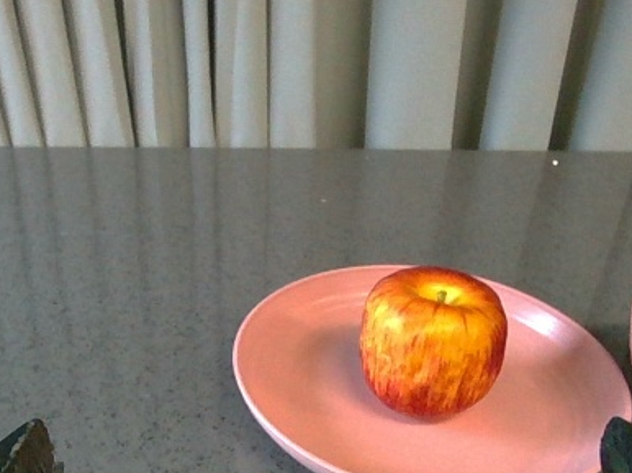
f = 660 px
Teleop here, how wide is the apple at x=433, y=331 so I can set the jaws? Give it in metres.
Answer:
Around 0.066 m.
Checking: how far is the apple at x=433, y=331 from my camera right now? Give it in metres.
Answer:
Around 0.289 m.
